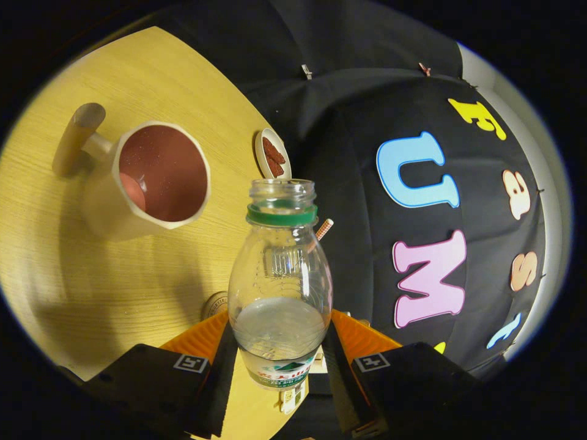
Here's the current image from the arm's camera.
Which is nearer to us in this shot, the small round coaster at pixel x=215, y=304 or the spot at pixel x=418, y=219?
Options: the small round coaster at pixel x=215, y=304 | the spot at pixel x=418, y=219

the small round coaster at pixel x=215, y=304

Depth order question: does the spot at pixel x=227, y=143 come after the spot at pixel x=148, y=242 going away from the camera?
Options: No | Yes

Yes

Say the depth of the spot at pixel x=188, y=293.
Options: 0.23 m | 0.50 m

0.23 m

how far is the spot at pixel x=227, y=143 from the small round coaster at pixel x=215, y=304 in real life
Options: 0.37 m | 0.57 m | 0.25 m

0.37 m

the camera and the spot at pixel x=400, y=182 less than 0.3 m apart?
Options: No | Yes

No

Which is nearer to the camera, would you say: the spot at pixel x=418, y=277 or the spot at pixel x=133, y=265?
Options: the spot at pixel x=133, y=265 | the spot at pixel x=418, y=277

the spot at pixel x=133, y=265

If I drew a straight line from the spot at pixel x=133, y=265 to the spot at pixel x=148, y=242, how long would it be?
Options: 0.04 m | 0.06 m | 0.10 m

0.04 m

